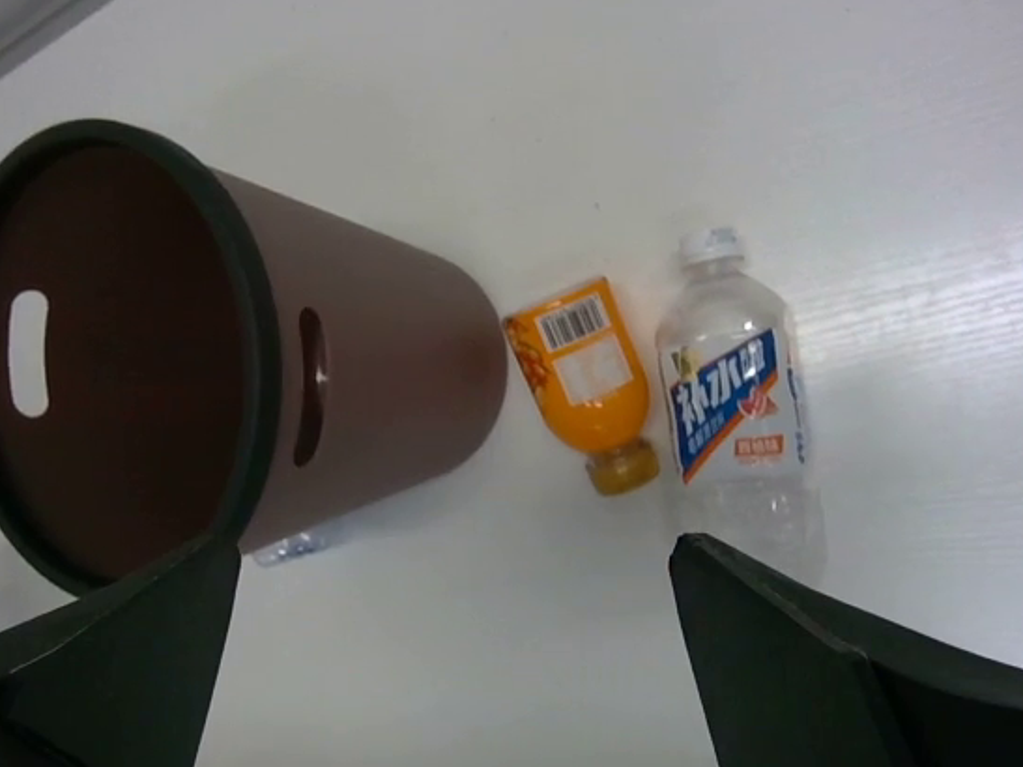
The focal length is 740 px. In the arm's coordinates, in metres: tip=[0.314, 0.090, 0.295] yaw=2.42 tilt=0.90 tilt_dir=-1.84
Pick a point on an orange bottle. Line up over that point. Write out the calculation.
Orange bottle: at (571, 343)
Where the gripper would land: (693, 447)
Offset right in the image ≈ -0.063 m
Offset up in the image ≈ 0.053 m
Image right, in the arm's axes = (cos(yaw), sin(yaw)) = (cos(2.42), sin(2.42)) = (-0.751, 0.661)
Image up, in the arm's axes = (-sin(yaw), cos(yaw)) = (-0.661, -0.751)
Move = offset right × image right + offset up × image up = -0.063 × (-0.751, 0.661) + 0.053 × (-0.661, -0.751) = (0.012, -0.081) m
Target = tip + move = (0.314, 0.090) + (0.012, -0.081) = (0.326, 0.009) m
Length of the move = √(0.012² + (-0.081)²) = 0.082 m
Lined up before the move (within 0.02 m)? 0.082 ≥ 0.02, so no
